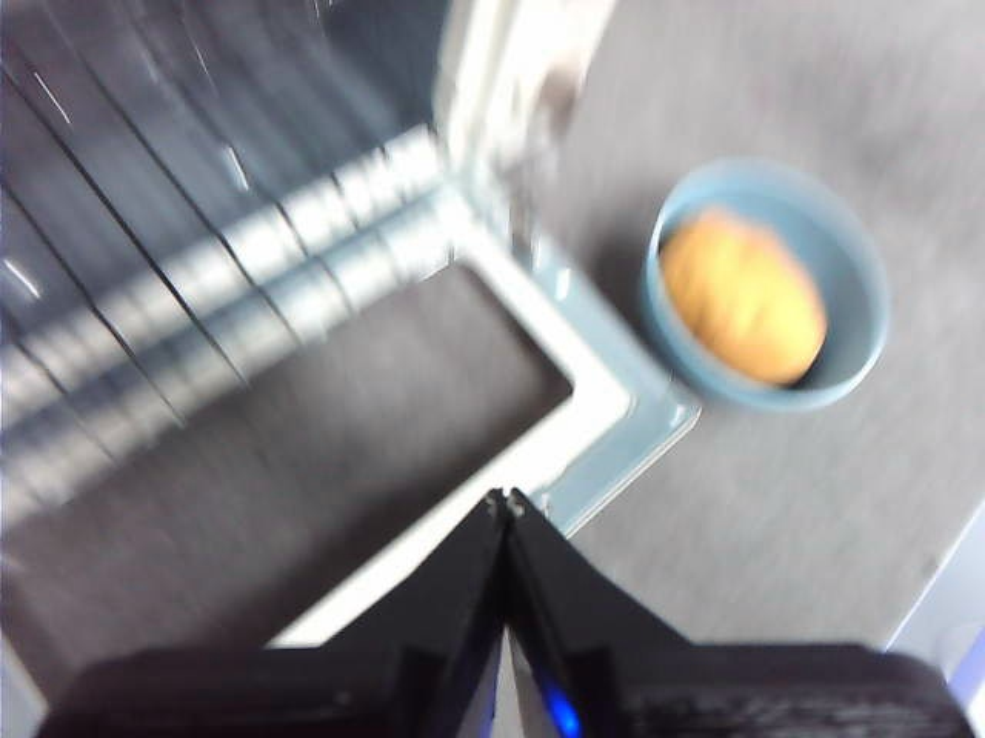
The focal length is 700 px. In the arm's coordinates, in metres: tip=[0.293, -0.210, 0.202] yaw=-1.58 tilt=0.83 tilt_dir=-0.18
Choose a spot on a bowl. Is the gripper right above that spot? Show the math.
Bowl: pixel (856, 262)
Going straight down, the gripper lands at: (424, 640)
Offset right in the image ≈ 0.203 m
Offset up in the image ≈ 0.176 m
Image right, in the arm's axes = (cos(yaw), sin(yaw)) = (cos(-1.58), sin(-1.58)) = (-0.009, -1.000)
Image up, in the arm's axes = (-sin(yaw), cos(yaw)) = (1.000, -0.009)
Move = offset right × image right + offset up × image up = 0.203 × (-0.009, -1.000) + 0.176 × (1.000, -0.009) = (0.174, -0.205) m
New position = tip + move = (0.293, -0.210) + (0.174, -0.205) = (0.467, -0.415) m
Length of the move = √(0.174² + (-0.205)²) = 0.269 m
Lined up (within 0.02 m)? 0.269 ≥ 0.02, so no
